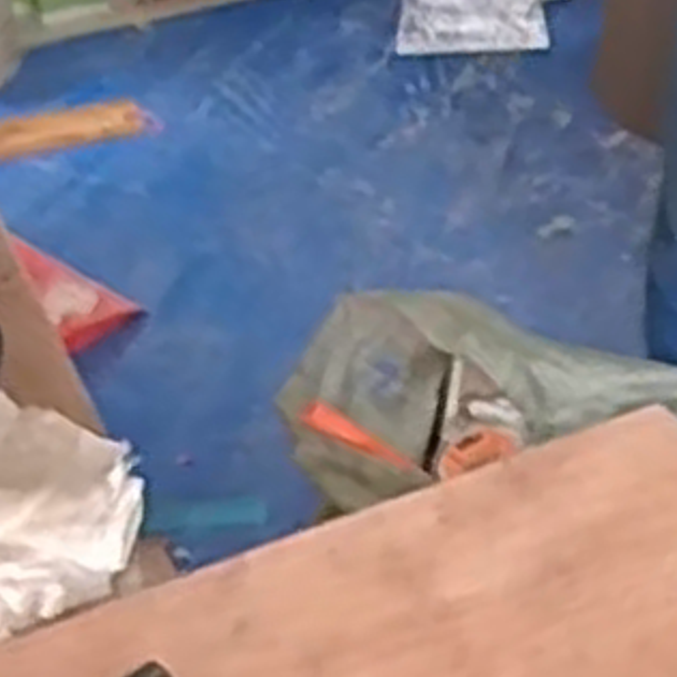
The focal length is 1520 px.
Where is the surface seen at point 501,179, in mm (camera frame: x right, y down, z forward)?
(257, -250, 2368)

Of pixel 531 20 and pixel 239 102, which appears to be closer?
pixel 531 20

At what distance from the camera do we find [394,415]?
4.084ft

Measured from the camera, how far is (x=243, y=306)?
2.173m

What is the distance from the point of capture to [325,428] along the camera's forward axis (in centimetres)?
119.5

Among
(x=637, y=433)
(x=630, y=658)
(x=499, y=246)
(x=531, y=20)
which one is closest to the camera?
(x=630, y=658)

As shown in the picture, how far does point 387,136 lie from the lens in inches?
94.13

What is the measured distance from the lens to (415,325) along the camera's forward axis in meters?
1.233

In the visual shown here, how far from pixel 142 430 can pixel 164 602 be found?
1.103 m

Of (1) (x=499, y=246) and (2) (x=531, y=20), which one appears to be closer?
(2) (x=531, y=20)

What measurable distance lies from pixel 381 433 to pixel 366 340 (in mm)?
79

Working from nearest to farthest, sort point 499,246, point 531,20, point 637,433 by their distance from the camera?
point 637,433 → point 531,20 → point 499,246

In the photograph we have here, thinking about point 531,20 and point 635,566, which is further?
point 531,20

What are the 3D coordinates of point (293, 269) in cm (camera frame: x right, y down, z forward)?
(-6.4, -10.0, 221.6)

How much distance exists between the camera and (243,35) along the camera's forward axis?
2.653m

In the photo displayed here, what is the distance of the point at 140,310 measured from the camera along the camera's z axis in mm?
2158

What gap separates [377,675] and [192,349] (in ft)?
4.296

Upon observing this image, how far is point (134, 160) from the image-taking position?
2372 mm

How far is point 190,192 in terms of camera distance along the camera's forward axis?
7.609 ft

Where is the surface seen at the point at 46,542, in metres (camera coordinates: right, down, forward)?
(-0.163, 0.115, 0.872)

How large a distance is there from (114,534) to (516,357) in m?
0.446

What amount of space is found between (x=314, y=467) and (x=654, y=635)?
0.416 meters

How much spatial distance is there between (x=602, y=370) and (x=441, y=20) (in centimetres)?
34.6
